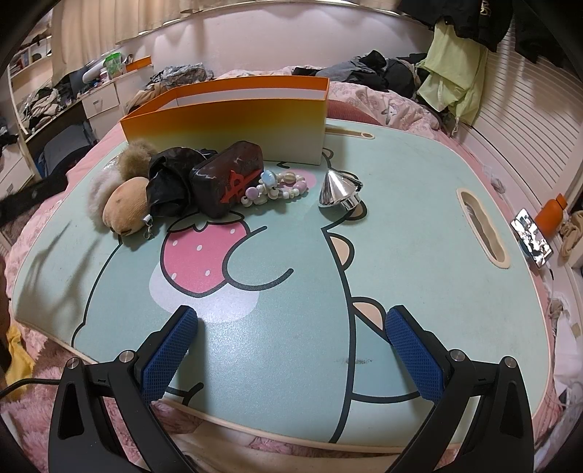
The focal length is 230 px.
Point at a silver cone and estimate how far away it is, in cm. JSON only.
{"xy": [341, 187], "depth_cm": 15.0}
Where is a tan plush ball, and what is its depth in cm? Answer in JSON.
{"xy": [126, 207], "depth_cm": 13.8}
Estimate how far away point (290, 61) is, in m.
1.011
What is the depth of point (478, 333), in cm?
10.4
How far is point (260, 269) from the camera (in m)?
0.136
